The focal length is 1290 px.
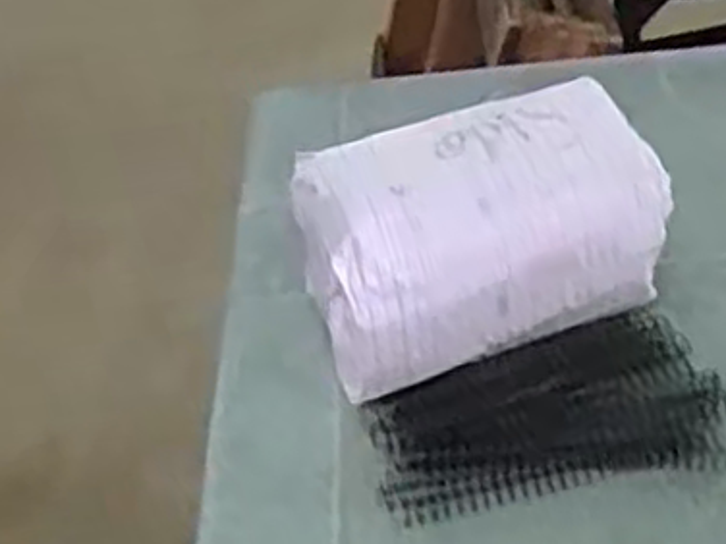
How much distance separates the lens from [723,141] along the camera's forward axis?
878 millimetres

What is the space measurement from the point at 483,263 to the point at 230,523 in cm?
17.3

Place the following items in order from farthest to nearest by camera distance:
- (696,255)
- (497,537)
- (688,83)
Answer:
(688,83) > (696,255) > (497,537)

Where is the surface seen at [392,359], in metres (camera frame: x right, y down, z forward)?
(0.015, 0.044, 0.645)

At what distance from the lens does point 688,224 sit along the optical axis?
0.790 metres

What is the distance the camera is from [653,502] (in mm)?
605

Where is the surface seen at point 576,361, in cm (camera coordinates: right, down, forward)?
(11.4, 4.8, 67.9)

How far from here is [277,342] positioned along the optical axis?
2.338 feet

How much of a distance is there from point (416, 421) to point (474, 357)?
45 millimetres

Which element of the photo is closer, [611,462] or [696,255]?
[611,462]

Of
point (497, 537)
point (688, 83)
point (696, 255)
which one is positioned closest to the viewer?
point (497, 537)

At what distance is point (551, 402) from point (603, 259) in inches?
3.08

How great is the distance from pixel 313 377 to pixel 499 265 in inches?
4.95

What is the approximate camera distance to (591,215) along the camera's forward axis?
2.080ft

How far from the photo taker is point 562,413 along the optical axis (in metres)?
0.644

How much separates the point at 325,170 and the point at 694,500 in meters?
0.249

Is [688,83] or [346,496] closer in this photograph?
[346,496]

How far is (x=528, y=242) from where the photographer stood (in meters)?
0.632

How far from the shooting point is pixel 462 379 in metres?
0.673

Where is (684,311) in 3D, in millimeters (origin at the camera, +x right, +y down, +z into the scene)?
(181, 22, 715)

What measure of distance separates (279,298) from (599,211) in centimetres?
20.5

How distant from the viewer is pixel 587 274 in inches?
25.19
